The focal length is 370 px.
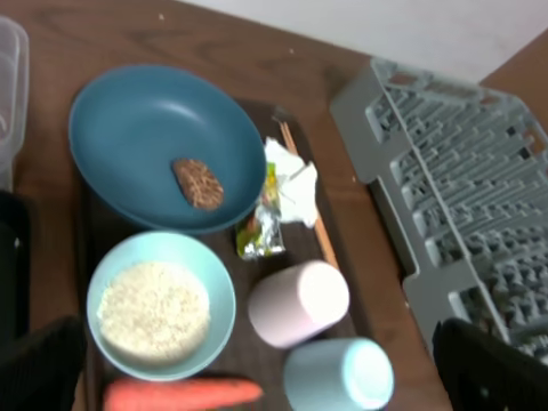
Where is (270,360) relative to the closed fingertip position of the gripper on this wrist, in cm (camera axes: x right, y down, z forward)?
(0.0, 11.8, 26.7)

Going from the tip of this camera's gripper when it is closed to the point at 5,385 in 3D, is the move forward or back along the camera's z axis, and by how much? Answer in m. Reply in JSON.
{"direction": "back", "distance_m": 0.032}

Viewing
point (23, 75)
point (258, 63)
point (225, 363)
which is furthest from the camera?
point (258, 63)

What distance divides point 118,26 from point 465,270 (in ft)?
1.728

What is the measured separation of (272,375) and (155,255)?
6.31 inches

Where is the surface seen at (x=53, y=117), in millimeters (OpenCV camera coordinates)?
(-224, -90, 367)

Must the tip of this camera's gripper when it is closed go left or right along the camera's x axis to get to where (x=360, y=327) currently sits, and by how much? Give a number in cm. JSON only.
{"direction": "right", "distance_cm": 10.3}

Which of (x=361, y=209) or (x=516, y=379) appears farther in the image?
(x=361, y=209)

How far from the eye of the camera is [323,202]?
1.612 ft

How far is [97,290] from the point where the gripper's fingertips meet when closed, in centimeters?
23.7

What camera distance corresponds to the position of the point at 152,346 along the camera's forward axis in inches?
11.82

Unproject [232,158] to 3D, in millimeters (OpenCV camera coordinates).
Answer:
(-50, -56, 437)

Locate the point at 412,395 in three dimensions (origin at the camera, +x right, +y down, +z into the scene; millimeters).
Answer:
(161, 221, 431)

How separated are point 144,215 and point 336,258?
0.776 feet

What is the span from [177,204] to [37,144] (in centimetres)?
14.4

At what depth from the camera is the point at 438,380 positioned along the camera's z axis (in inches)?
18.21

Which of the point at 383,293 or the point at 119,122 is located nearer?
the point at 119,122

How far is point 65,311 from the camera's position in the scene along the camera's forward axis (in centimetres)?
29.4

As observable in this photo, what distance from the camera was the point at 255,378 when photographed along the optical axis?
34.6 centimetres

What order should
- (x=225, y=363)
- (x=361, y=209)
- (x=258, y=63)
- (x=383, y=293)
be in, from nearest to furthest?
(x=225, y=363)
(x=383, y=293)
(x=361, y=209)
(x=258, y=63)

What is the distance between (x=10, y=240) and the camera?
11.68 inches

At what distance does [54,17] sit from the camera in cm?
42.7

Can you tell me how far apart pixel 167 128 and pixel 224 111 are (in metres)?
0.070

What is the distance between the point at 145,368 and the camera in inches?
11.29

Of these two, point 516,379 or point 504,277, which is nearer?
point 516,379

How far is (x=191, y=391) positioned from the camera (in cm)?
29.1

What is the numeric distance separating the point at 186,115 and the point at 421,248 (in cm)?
34.1
